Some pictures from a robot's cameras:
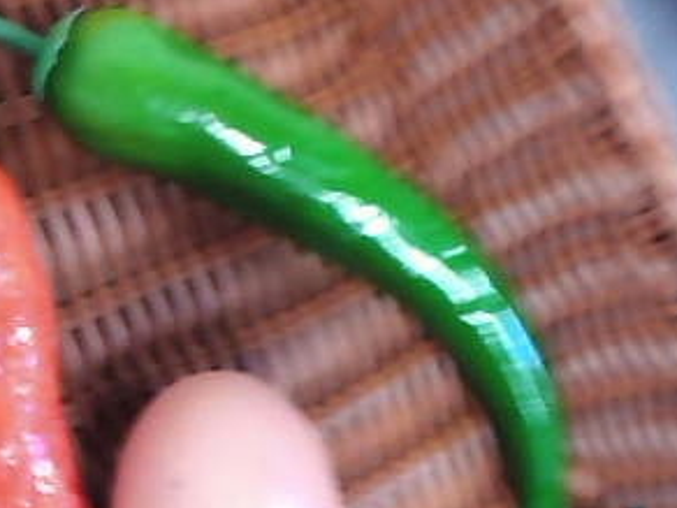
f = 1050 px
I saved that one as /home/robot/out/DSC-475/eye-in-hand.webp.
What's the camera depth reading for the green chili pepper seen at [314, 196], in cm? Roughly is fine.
22
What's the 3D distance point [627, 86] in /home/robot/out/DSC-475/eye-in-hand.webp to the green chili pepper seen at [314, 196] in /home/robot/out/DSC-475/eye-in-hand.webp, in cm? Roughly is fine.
7
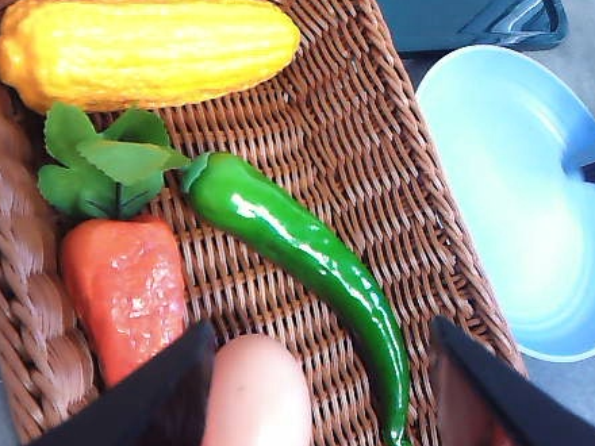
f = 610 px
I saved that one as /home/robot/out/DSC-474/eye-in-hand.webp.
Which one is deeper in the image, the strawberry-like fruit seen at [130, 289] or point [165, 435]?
strawberry-like fruit seen at [130, 289]
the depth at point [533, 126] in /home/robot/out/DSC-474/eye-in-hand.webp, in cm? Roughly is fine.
44
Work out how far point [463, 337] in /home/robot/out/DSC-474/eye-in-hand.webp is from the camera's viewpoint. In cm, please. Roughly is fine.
12
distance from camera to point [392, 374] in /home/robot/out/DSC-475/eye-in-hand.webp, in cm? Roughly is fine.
25
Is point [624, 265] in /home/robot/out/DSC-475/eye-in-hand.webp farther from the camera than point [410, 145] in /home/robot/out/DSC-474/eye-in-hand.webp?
no
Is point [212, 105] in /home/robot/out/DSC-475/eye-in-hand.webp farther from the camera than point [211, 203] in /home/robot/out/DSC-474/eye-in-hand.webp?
no
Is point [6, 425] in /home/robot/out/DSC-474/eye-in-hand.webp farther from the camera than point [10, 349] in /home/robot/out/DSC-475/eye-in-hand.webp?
yes
